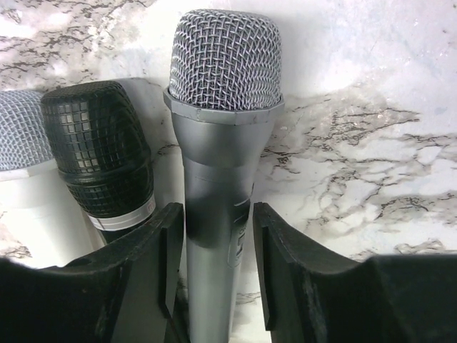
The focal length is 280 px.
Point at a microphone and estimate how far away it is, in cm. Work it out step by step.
Position in the image: (98, 146)
Edge pixels: (60, 174), (145, 141)
Apparent size = sqrt((145 - 60)**2 + (174 - 141)**2) = 91 px
Real size ~ 4.3 cm
Depth = focal length * real size / apparent size = 280 * 4.3 / 91 = 13.2 cm
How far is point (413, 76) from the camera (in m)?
0.125
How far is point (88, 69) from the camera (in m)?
0.149
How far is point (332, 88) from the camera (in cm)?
13.3
